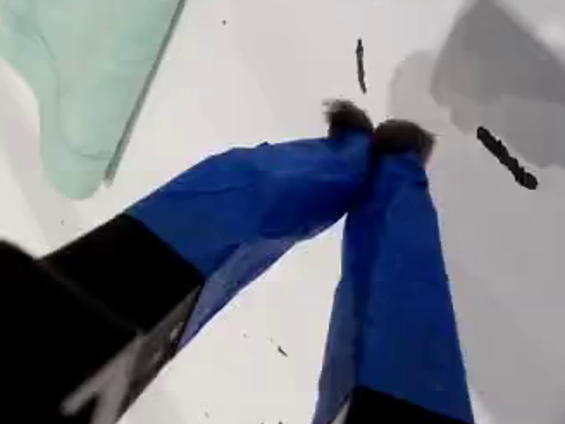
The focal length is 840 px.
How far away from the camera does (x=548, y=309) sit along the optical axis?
0.163 metres

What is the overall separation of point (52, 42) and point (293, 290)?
0.454ft

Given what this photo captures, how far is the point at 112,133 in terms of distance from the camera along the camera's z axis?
0.922 ft

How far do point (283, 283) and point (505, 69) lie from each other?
0.094 m

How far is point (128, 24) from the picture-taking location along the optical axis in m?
0.254

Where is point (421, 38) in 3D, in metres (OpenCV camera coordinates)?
(0.029, -0.036, 0.174)

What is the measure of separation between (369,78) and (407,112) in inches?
0.53

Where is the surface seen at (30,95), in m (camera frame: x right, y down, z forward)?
(-0.098, -0.046, 0.345)

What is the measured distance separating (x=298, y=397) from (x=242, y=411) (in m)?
0.031

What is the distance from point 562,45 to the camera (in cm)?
14.9

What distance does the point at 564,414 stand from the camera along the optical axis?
164 mm

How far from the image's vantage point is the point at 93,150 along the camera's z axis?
0.948ft

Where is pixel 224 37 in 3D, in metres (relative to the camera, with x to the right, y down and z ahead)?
(-0.015, -0.047, 0.228)

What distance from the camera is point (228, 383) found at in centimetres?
26.2

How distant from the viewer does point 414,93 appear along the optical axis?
0.179 m

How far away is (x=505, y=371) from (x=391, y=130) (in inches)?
2.28

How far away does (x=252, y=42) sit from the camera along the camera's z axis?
0.219 meters

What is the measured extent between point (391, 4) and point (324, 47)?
0.079 ft
